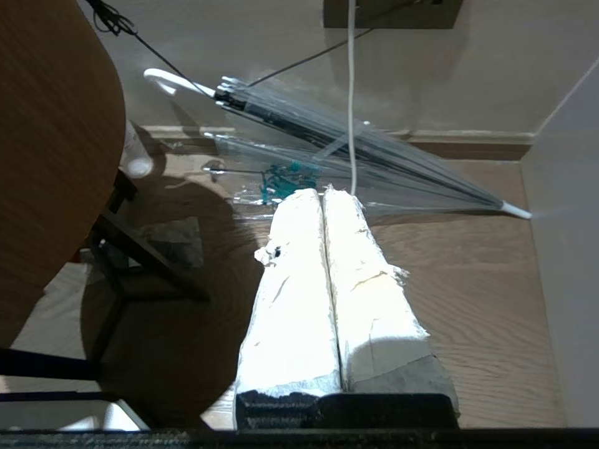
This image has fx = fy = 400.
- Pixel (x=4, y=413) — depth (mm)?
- That's 438 mm.
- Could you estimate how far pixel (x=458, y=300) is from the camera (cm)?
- Around 73.7 cm.
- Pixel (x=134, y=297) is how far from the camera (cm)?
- 73.3 cm or so.
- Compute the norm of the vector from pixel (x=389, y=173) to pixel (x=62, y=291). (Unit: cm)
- Roughly 66.1 cm.
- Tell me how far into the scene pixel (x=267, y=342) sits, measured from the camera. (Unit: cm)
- Its depth is about 7.5 cm.
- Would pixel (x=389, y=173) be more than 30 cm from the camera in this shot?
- Yes
